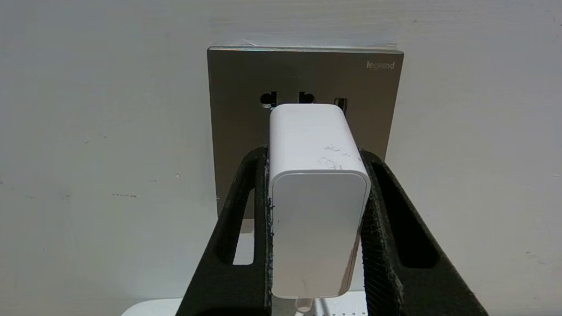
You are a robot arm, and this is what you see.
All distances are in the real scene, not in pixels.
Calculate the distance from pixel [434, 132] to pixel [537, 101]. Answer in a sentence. Taking depth into account, pixel [434, 132] and pixel [537, 101] are 2.2 in apart.
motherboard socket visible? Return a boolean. false
